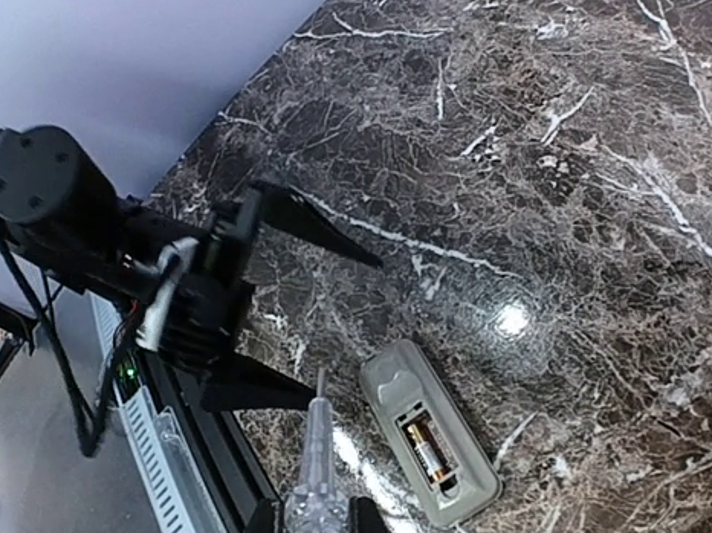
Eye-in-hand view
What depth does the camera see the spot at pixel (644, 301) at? 11.7 inches
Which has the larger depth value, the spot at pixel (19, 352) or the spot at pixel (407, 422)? the spot at pixel (19, 352)
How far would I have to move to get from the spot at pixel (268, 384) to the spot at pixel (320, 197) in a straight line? 9.7 inches
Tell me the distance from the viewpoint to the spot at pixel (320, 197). 20.1 inches
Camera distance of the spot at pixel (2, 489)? 23.8 inches
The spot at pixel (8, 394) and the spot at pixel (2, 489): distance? 6.9 inches
